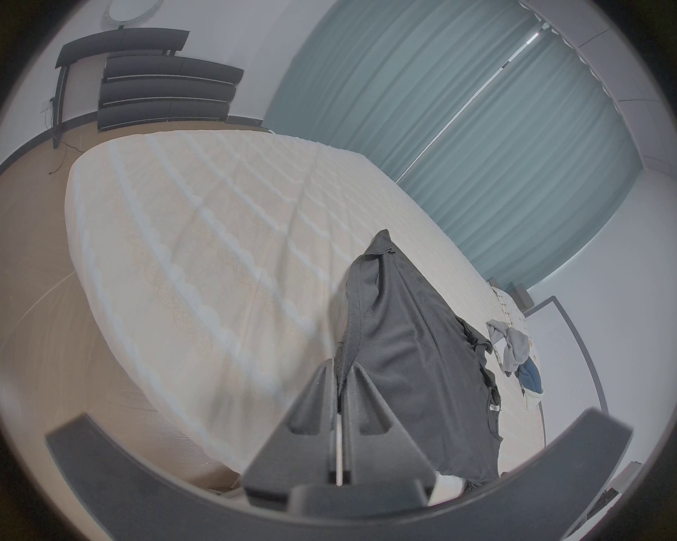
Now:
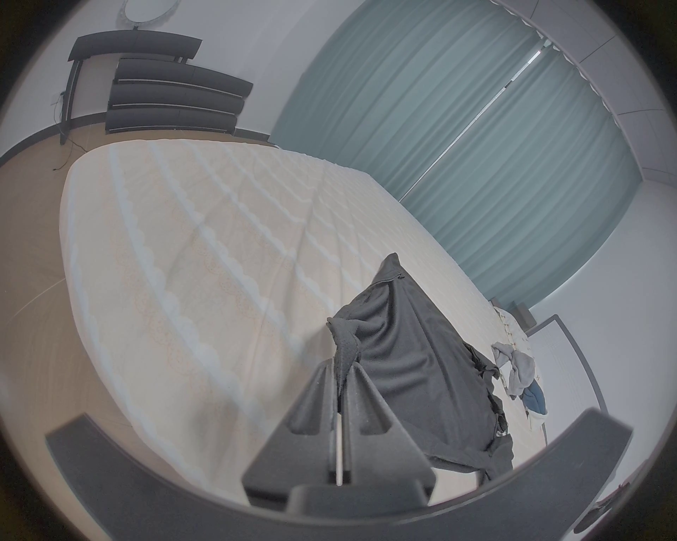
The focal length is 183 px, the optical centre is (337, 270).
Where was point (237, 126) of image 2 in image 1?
[229, 113]
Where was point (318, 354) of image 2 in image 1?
[308, 316]
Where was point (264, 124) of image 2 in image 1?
[256, 110]
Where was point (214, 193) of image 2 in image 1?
[211, 178]
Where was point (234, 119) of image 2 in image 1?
[226, 106]
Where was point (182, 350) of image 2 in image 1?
[186, 311]
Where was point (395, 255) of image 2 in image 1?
[386, 231]
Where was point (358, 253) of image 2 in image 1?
[349, 229]
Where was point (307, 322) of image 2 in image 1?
[298, 288]
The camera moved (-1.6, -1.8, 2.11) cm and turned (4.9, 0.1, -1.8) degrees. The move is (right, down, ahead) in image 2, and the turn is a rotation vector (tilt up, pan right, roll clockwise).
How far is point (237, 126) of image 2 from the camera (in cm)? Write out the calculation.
Match in image 1: (229, 113)
Lens distortion: too large to triangulate
Depth by eye ≈ 142.1 cm
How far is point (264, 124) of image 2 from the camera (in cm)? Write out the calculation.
Match in image 1: (256, 110)
Lens distortion: too large to triangulate
Depth by eye ≈ 162.6 cm
